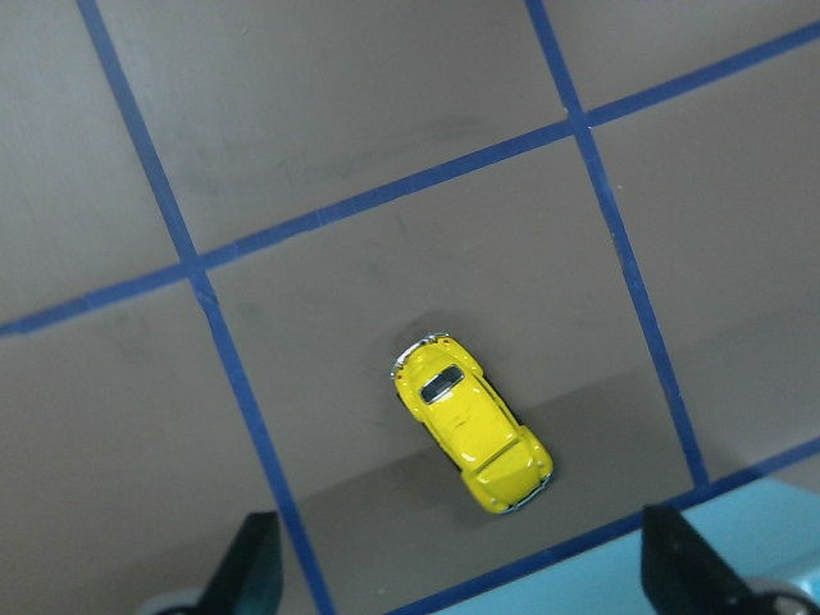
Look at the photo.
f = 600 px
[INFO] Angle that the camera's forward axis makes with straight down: 4°
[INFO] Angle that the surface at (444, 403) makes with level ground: 12°
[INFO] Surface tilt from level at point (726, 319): 0°
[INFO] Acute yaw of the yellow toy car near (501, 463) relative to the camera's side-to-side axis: 53°
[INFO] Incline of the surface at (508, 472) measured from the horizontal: 11°
